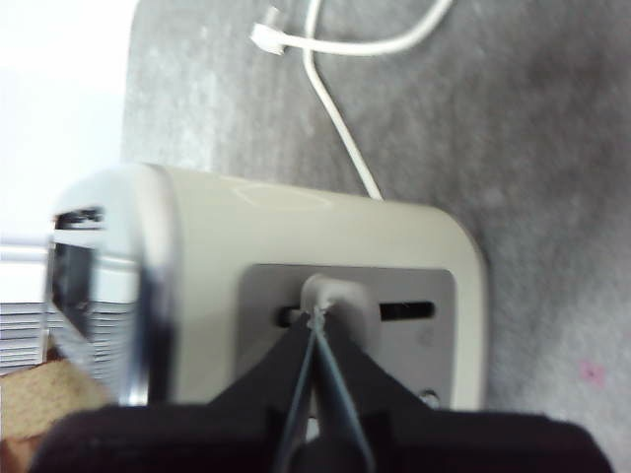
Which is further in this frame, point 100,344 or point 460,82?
point 460,82

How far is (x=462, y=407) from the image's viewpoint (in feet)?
0.69

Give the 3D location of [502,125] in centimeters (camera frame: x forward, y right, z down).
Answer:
(24.5, 9.8, -6.0)

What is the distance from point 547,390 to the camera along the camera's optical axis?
216 mm

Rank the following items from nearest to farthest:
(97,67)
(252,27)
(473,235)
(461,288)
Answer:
(461,288) → (473,235) → (252,27) → (97,67)

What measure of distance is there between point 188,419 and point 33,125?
119.6 centimetres

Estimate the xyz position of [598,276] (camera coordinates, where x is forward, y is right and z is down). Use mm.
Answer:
(202, 125, 19)

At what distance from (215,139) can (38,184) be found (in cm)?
76.7

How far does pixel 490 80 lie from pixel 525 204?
7.6 centimetres

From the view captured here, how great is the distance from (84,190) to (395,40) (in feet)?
0.74

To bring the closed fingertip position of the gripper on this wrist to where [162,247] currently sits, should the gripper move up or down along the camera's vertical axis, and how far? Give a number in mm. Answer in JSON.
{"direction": "up", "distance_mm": 22}

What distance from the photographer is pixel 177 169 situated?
0.16 m

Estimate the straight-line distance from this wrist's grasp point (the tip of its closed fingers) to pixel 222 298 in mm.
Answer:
32

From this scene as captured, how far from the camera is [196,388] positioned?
0.13 metres

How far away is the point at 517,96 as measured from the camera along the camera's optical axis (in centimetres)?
23.9

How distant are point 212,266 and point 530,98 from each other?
0.19 meters

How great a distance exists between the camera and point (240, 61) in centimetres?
51.8

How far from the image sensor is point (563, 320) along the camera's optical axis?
21.3 cm

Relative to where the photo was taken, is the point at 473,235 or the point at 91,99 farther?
the point at 91,99

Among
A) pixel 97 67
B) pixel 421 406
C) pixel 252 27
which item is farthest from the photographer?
pixel 97 67

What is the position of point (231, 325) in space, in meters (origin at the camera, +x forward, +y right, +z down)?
(0.138, -0.029, 0.028)

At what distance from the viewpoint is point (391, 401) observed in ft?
0.27

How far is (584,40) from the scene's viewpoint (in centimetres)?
21.3

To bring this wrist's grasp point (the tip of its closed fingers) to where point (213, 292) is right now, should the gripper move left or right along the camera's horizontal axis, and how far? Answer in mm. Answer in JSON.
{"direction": "left", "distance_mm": 33}

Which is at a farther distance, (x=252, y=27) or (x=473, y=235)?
(x=252, y=27)

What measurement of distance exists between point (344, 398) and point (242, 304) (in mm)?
64

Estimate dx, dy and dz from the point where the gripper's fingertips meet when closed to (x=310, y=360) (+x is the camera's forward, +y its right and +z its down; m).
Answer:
(-0.028, -0.003, 0.004)
